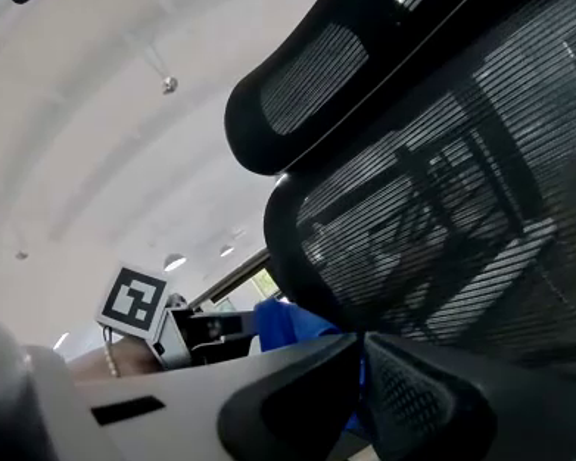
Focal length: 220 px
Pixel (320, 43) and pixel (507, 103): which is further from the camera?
pixel (320, 43)
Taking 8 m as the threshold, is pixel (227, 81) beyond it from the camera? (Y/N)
N
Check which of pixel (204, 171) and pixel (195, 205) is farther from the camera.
pixel (195, 205)
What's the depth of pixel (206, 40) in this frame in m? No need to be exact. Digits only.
2.4
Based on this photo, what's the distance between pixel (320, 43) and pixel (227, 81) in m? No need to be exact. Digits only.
3.8
